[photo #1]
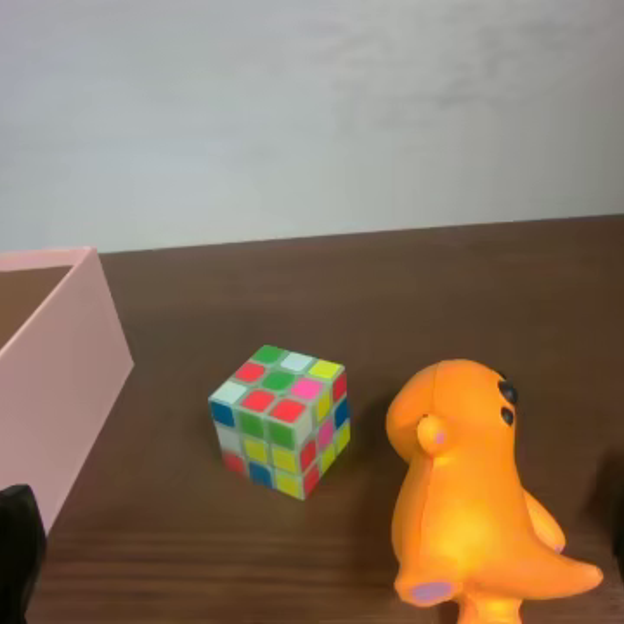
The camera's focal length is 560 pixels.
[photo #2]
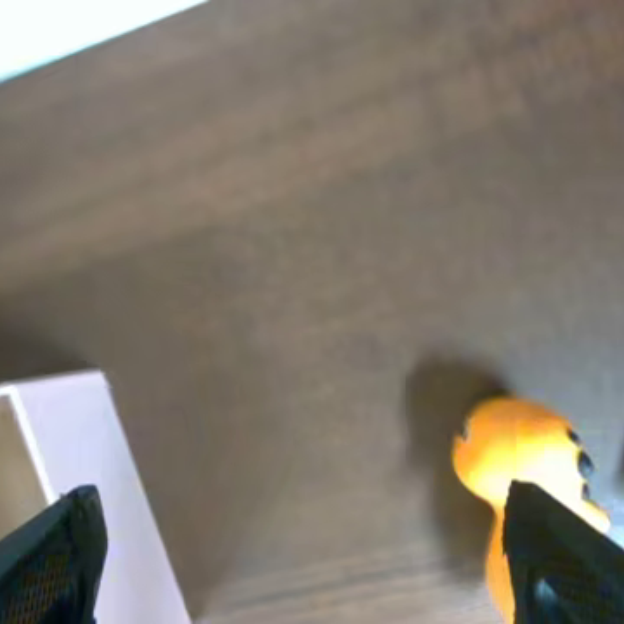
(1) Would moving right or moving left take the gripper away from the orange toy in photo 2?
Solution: left
